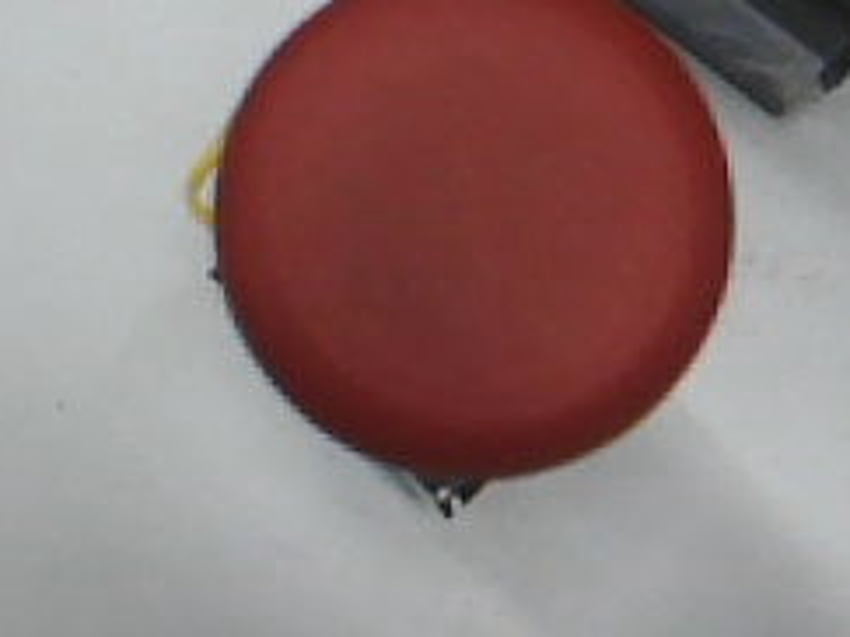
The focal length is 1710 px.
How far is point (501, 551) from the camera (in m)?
0.19
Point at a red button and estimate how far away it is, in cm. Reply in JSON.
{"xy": [470, 173], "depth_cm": 12.4}
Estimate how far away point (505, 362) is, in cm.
12.2
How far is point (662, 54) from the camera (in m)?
0.13
